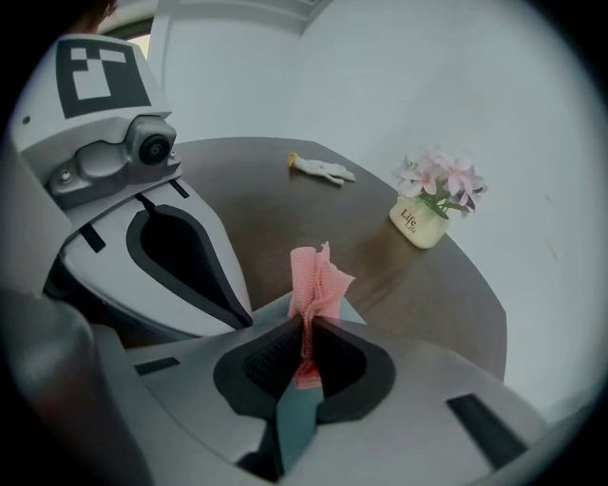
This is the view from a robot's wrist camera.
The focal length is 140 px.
> How far away from the viewer does the spot at x=222, y=185 sit? Use cm.
Somewhere near 26.4 cm.
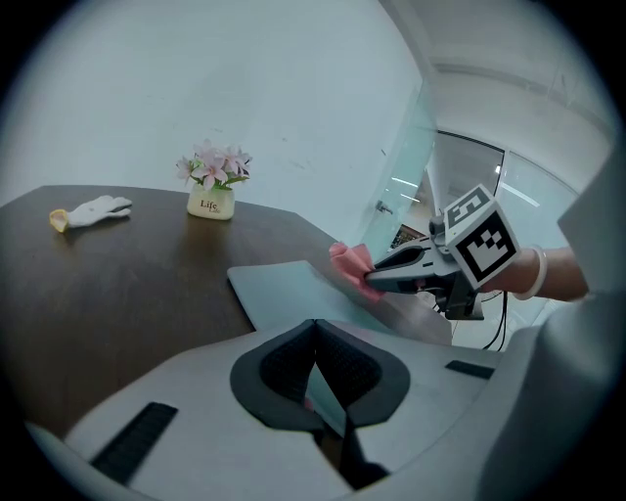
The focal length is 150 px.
> How far away from the viewer does the spot at x=421, y=160 sit? Use cm.
Somewhere near 152.9 cm.
